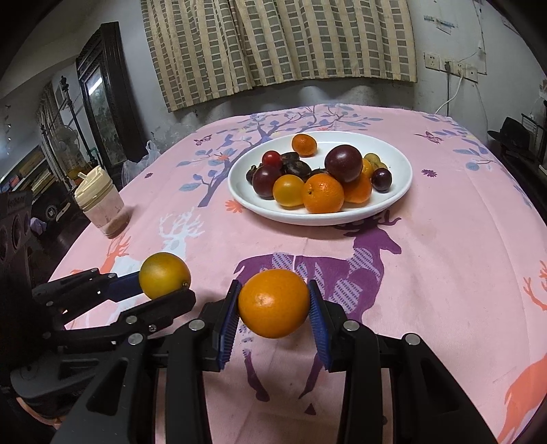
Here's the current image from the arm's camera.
Q: Before I do anything, I need to know how wide the bright orange seen at (274, 302) is. (in cm) Answer in a sentence.
A: My estimate is 3.6 cm.
Q: When you look at this picture and think about how far things are from the camera, which would you say is nearer, the bright orange seen at (274, 302) or the bench seen at (444, 272)? Tell me briefly.
A: The bright orange, by the look of it.
Q: Could you work out the distance between the bright orange seen at (274, 302) and the bench seen at (444, 272)? (in cm) Tell me briefly.
A: Estimated: 16.6 cm.
